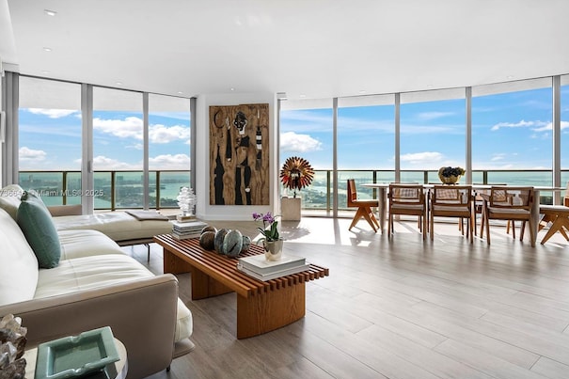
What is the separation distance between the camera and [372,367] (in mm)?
1715

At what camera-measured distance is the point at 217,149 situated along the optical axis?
6.98 meters

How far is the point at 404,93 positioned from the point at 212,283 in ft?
19.2

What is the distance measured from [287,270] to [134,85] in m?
5.52

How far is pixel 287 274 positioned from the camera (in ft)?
6.72

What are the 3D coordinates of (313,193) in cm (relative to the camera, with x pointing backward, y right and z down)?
(-786, 68, 9)

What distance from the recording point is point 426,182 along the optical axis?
721cm

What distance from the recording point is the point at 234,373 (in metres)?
1.67

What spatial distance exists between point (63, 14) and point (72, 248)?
2.56 metres

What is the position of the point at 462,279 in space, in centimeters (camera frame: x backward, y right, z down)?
(-305, 162, 83)

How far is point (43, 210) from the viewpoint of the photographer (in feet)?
6.93

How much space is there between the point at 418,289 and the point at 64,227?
3.36 metres

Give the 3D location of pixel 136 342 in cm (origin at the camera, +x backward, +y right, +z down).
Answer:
(-132, -59, 61)

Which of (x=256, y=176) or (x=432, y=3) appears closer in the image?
(x=432, y=3)

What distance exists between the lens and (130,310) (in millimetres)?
1284

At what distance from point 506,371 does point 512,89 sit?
5924 millimetres

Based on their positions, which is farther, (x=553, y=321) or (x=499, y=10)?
(x=499, y=10)

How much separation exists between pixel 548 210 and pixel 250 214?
16.0 feet

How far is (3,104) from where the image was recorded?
5288 mm

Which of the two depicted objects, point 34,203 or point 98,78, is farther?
point 98,78

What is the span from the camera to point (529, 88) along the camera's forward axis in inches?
233

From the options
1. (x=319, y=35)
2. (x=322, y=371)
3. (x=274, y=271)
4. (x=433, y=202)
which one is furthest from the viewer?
(x=433, y=202)

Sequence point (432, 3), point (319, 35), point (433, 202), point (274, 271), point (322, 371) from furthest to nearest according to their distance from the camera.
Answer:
1. point (433, 202)
2. point (319, 35)
3. point (432, 3)
4. point (274, 271)
5. point (322, 371)
